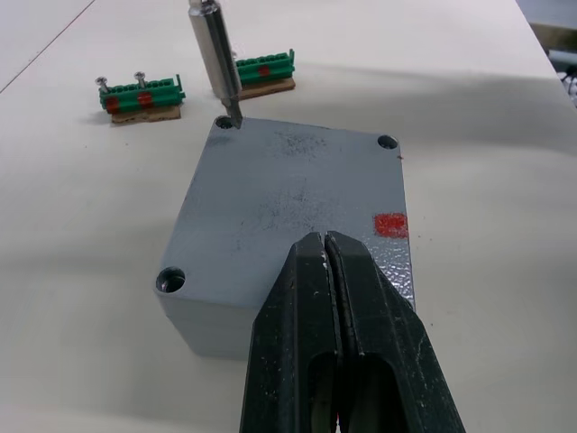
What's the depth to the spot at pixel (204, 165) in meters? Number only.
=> 0.122
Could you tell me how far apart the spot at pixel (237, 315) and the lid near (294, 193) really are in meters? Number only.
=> 0.043
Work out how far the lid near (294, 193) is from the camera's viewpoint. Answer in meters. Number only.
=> 0.118
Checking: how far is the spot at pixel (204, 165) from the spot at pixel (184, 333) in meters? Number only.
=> 0.056
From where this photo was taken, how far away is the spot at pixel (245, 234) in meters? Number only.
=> 0.107
